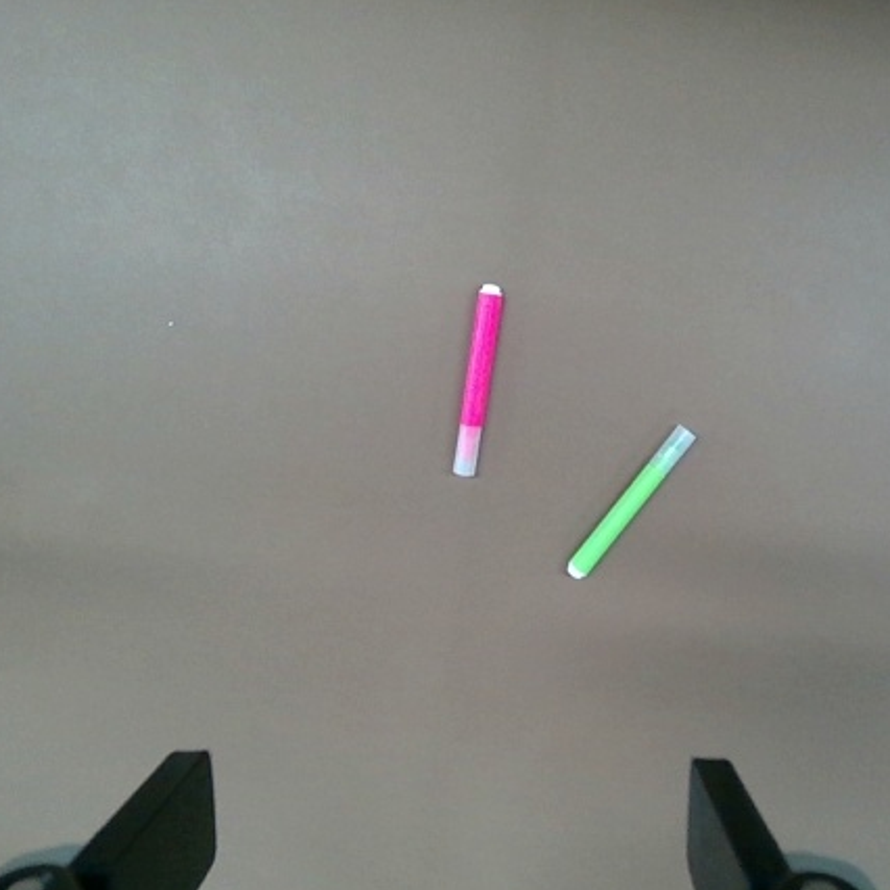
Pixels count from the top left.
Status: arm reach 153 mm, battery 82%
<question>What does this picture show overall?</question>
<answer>A pink marker and a green marker lie on a plain grey-brown surface, with two dark gripper fingers at the bottom edge.</answer>
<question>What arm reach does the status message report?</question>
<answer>153 mm</answer>
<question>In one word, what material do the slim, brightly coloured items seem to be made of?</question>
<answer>Plastic</answer>
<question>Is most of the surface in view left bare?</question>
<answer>Yes, mostly bare.</answer>
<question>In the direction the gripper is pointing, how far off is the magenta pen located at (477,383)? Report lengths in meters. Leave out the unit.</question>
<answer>0.41</answer>
